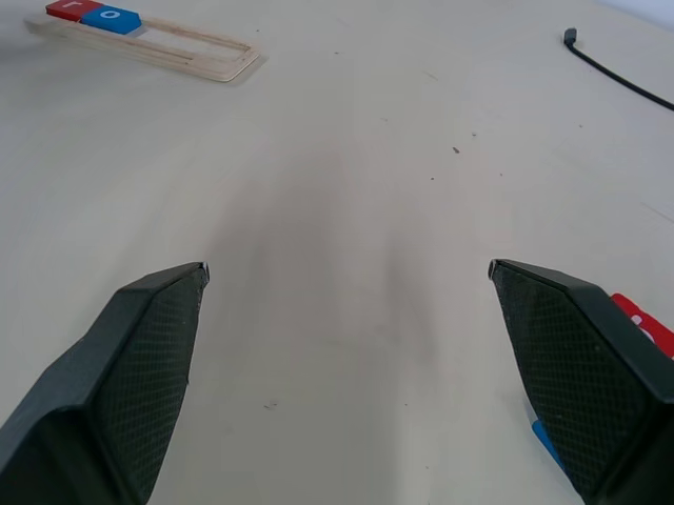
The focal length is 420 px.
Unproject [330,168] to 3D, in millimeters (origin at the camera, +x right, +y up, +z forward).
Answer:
(-1, 51, 251)

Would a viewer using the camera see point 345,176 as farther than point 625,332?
Yes

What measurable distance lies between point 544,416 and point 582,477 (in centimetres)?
1.2

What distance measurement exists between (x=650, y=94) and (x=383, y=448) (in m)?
0.416

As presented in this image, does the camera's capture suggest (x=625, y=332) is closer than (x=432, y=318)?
Yes

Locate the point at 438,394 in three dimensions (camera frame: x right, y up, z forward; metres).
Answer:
(0.041, -0.054, 0.159)

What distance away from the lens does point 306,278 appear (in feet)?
0.628

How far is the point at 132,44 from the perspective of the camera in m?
0.305

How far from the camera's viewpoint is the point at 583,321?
0.067 m

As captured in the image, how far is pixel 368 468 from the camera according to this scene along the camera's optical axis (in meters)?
0.138

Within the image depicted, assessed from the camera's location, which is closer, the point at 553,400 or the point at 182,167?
the point at 553,400

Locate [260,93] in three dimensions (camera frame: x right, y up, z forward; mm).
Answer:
(-50, 113, 294)

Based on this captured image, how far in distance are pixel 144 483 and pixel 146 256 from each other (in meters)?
0.135

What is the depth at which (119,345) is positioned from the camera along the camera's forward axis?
0.062 meters

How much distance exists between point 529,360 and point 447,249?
5.20 inches

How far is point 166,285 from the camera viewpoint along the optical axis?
0.260 ft

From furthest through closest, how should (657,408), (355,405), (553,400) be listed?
(355,405) → (553,400) → (657,408)

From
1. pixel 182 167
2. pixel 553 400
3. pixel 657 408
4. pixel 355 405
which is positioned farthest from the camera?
pixel 182 167

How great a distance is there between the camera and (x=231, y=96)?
0.285 m

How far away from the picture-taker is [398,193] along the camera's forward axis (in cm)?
24.2

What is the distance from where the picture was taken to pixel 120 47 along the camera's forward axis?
306 mm

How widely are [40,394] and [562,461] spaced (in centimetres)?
8.5

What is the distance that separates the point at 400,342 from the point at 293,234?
0.076 metres
